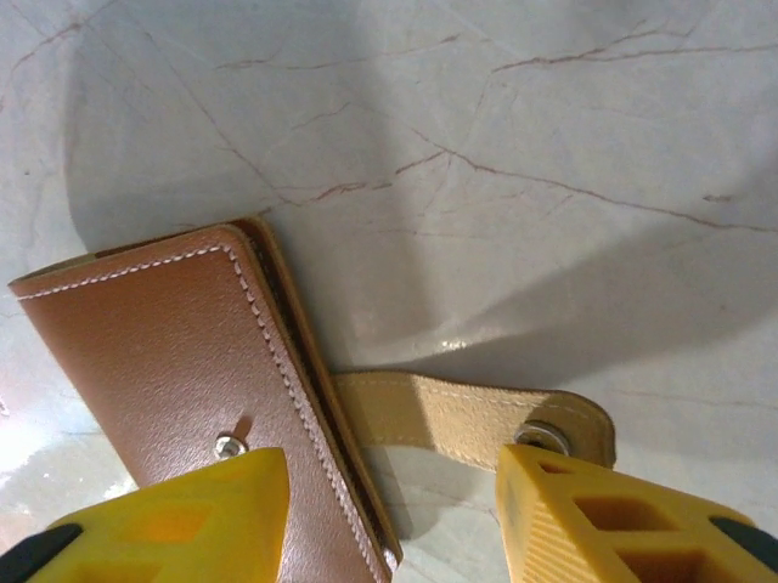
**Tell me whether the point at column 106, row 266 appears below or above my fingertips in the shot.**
above

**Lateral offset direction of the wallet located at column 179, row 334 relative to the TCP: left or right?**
left

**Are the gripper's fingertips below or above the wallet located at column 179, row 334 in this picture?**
below

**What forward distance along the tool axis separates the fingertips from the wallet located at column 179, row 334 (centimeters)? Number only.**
2.3

